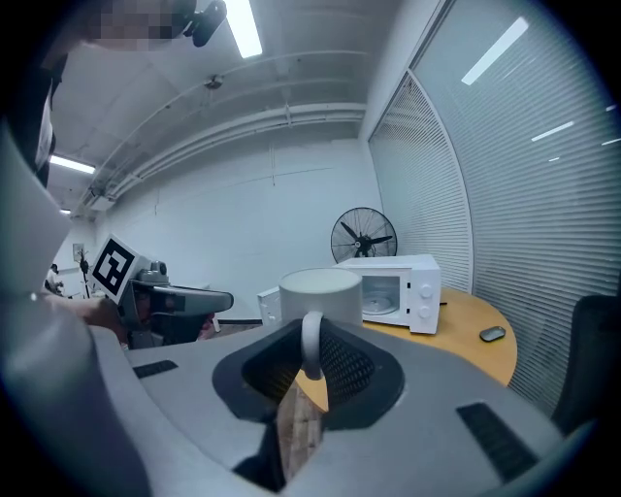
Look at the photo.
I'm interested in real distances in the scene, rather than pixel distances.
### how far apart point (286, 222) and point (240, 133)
142 cm

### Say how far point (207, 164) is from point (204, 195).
57 cm

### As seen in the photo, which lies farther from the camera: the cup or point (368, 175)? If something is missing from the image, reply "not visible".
Point (368, 175)

